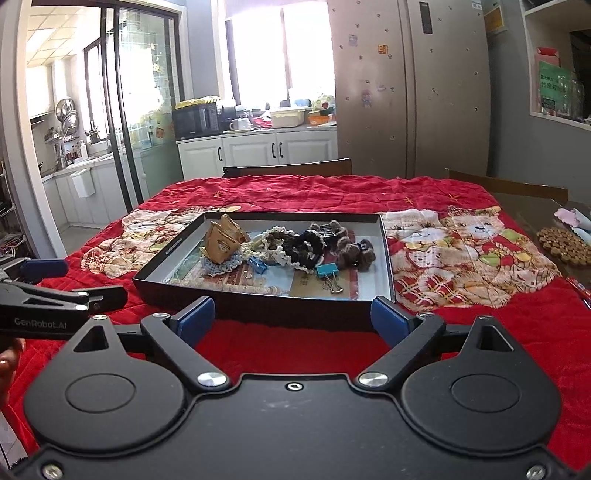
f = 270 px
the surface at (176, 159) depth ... 2.3 m
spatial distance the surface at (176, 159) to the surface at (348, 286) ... 2.4 m
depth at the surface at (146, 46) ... 1.7 m
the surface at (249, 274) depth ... 0.4 m
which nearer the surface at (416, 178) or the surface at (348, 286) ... the surface at (348, 286)
